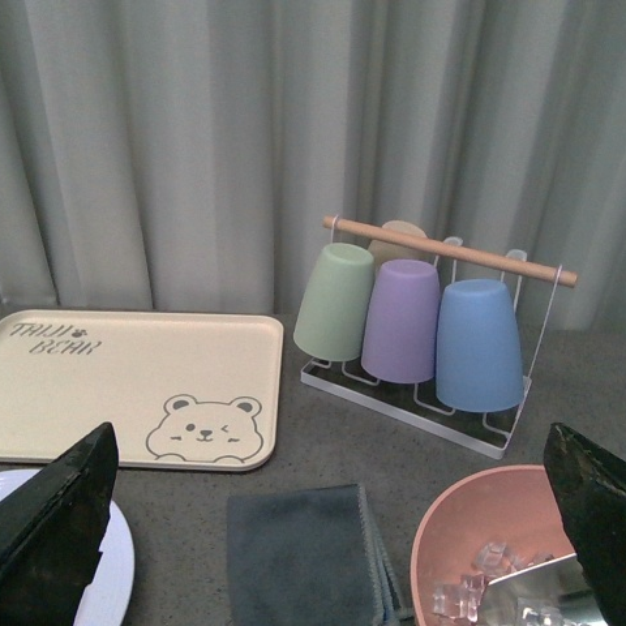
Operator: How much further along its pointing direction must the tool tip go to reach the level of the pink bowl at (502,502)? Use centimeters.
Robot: Looks like 17.6 centimeters.
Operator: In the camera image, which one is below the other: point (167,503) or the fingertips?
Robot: Point (167,503) appears below the fingertips in the camera image.
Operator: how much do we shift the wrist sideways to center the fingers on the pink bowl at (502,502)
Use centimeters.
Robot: 15.0 centimeters right to line up with the pink bowl at (502,502).
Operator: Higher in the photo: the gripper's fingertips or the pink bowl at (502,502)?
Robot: In the photo, the gripper's fingertips appear higher than the pink bowl at (502,502).
